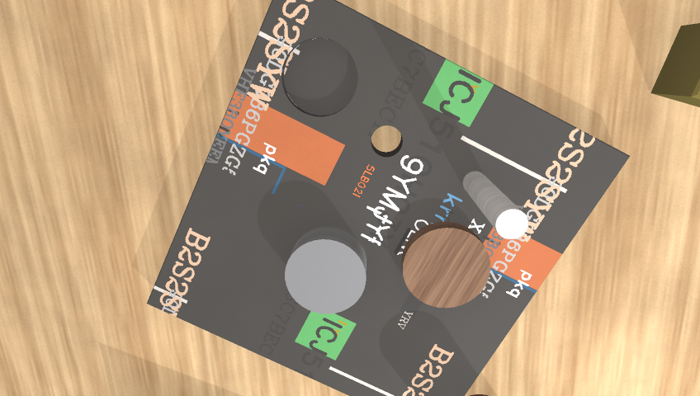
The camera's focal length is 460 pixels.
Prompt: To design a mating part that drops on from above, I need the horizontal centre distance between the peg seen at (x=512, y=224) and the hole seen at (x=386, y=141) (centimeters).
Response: 5

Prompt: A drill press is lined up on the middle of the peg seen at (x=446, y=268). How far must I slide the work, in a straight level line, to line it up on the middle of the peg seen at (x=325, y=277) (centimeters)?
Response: 6

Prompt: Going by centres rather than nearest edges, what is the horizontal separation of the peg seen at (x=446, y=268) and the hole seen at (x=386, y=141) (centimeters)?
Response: 7

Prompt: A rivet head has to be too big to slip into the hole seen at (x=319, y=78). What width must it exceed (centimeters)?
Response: 4

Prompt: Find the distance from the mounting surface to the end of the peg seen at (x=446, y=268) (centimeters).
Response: 1

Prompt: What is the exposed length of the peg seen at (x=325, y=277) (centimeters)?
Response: 2

